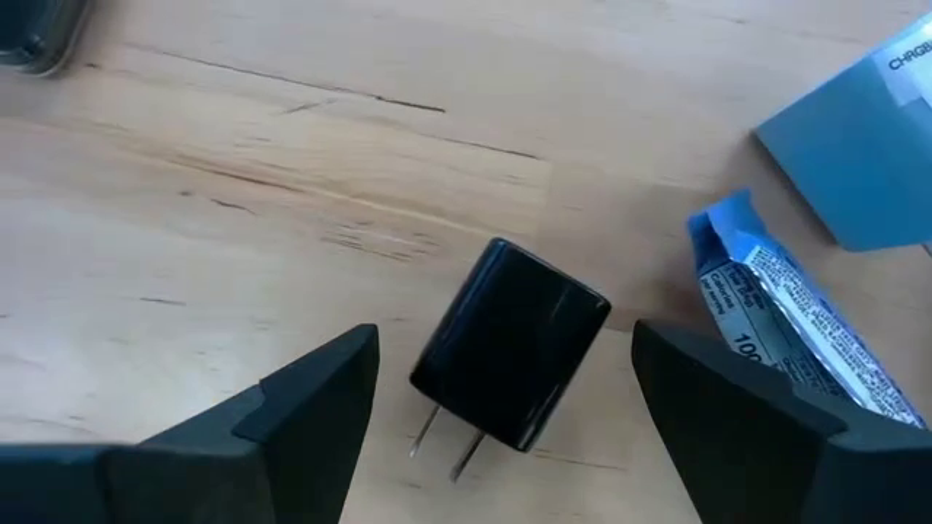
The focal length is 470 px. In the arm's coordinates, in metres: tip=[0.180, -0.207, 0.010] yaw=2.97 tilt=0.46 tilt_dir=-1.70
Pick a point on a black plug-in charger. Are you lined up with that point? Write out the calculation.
Black plug-in charger: pixel (510, 345)
Spot straight below the gripper: (512, 343)
Gap right in the image ≈ -0.001 m
Gap up in the image ≈ 0.000 m
Image right, in the arm's axes = (cos(yaw), sin(yaw)) = (cos(2.97), sin(2.97)) = (-0.985, 0.171)
Image up, in the arm's axes = (-sin(yaw), cos(yaw)) = (-0.171, -0.985)
Move = gap right × image right + gap up × image up = -0.001 × (-0.985, 0.171) + 0.000 × (-0.171, -0.985) = (0.001, 0.000) m
Target = tip + move = (0.180, -0.207) + (0.001, 0.000) = (0.181, -0.207) m
Length of the move = √(0.001² + 0.000²) = 0.001 m
Lined up (within 0.02 m)? 0.001 < 0.02, so yes
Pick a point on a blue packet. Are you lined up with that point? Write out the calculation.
Blue packet: pixel (779, 315)
Spot straight below the gripper: (512, 343)
Gap right in the image ≈ 0.061 m
Gap up in the image ≈ 0.006 m
Image right, in the arm's axes = (cos(yaw), sin(yaw)) = (cos(2.97), sin(2.97)) = (-0.985, 0.171)
Image up, in the arm's axes = (-sin(yaw), cos(yaw)) = (-0.171, -0.985)
Move = gap right × image right + gap up × image up = 0.061 × (-0.985, 0.171) + 0.006 × (-0.171, -0.985) = (-0.061, 0.005) m
Target = tip + move = (0.180, -0.207) + (-0.061, 0.005) = (0.119, -0.202) m
Length of the move = √((-0.061)² + 0.005²) = 0.061 m
Lined up (within 0.02 m)? 0.061 ≥ 0.02, so no
